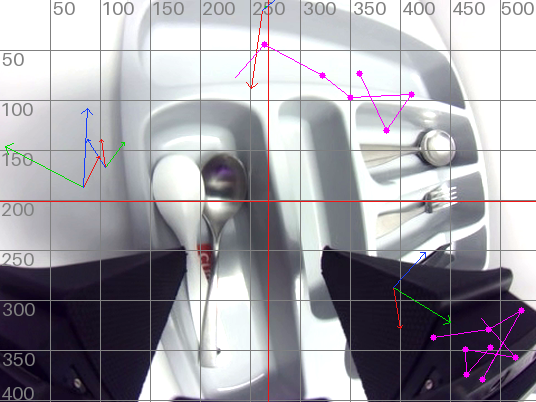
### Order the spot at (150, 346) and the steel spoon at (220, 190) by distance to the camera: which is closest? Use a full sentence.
Between the spot at (150, 346) and the steel spoon at (220, 190), the one more in the foreground is the spot at (150, 346).

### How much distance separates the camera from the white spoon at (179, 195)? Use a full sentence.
The white spoon at (179, 195) sits 12.3 cm from the camera.

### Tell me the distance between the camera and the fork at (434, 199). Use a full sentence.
Along the camera's viewing axis, the fork at (434, 199) is 24.5 cm out.

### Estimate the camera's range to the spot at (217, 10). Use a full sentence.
The spot at (217, 10) lies at roughly 13.2 cm from the camera.

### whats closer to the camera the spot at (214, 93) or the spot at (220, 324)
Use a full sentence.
Of the spot at (220, 324) and the spot at (214, 93), the one nearer the lens is the spot at (214, 93).

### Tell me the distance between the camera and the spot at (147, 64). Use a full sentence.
The camera is separated from the spot at (147, 64) by 13.0 cm.

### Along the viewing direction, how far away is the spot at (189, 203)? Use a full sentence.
From the viewpoint of this photo, the spot at (189, 203) is 12.5 cm away.

